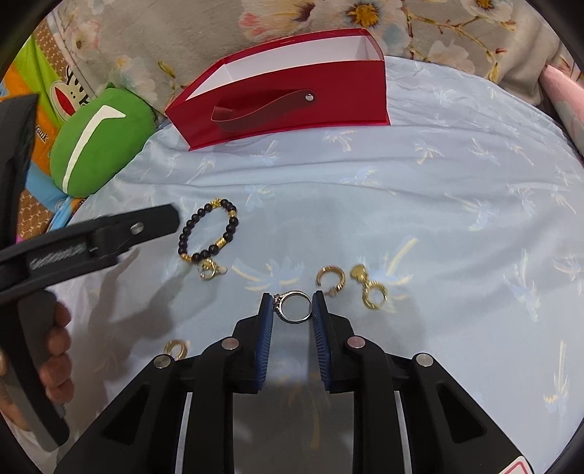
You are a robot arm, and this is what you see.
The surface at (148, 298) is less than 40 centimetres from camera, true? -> Yes
